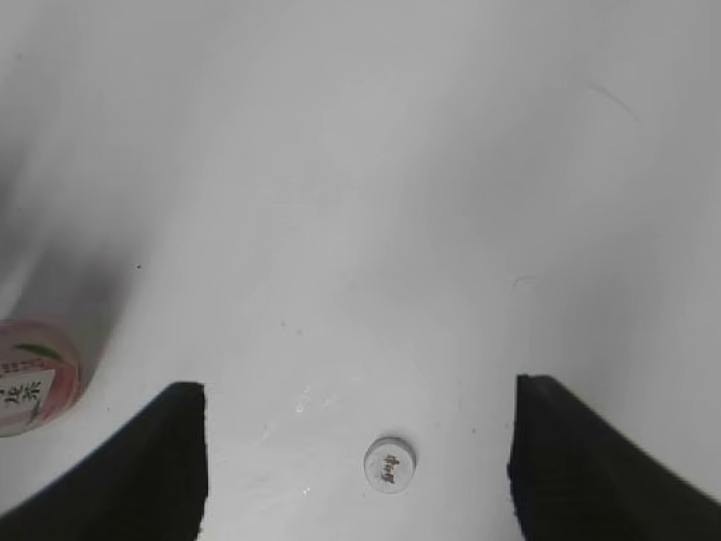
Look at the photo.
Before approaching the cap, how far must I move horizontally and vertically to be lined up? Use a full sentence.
Lining the jaws up with the cap requires a translation of 2.1 cm to the right and 17.9 cm down.
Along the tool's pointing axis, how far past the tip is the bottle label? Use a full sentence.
Projected onto the approach axis, the distance from the fingertips to the bottle label comes to 17.5 cm.
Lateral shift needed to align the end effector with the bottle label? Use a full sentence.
Centering the tool tip on the bottle label calls for a sideways translation of 16.9 cm to the left.
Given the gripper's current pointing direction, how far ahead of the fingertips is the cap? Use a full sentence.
The forward offset of the cap from the gripper's fingertips along the gripper's axis is 21.0 cm.
